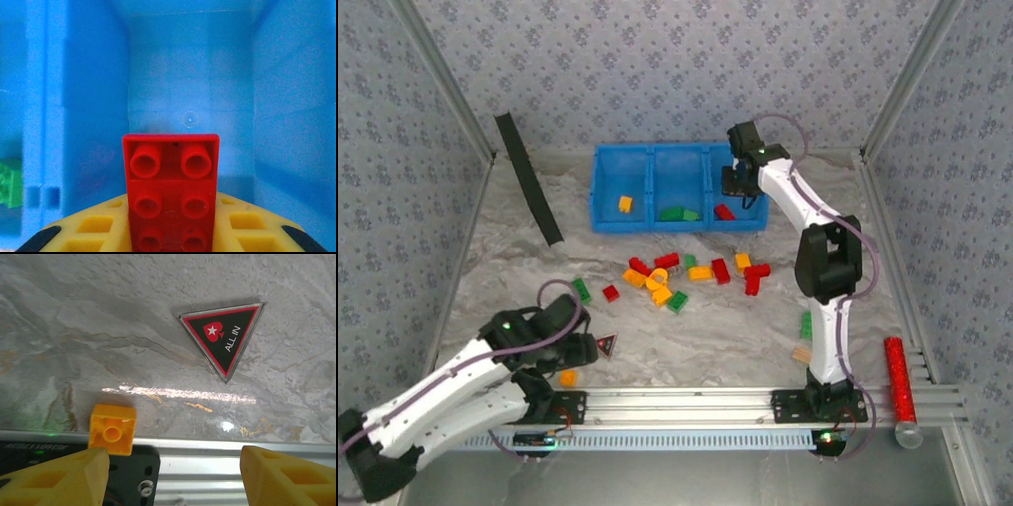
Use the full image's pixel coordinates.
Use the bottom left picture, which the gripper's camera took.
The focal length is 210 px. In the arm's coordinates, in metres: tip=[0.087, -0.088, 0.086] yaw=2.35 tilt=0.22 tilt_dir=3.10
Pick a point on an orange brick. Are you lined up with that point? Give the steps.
Orange brick: at (112, 428)
Where the gripper would land: (157, 394)
Gap right in the picture ~ -0.036 m
Gap up in the picture ~ -0.019 m
Picture right, in the arm's axes = (cos(yaw), sin(yaw)) = (cos(2.35), sin(2.35)) = (-0.703, 0.711)
Picture up, in the arm's axes = (-sin(yaw), cos(yaw)) = (-0.711, -0.703)
Move = gap right * picture right + gap up * picture up = -0.036 * (-0.703, 0.711) + (-0.019) * (-0.711, -0.703) = (0.039, -0.012) m
Target = tip + move = (0.087, -0.088) + (0.039, -0.012) = (0.126, -0.100) m
Length of the move = sqrt(0.039**2 + (-0.012)**2) = 0.041 m
Lined up (within 0.02 m)? 0.041 >= 0.02, so no
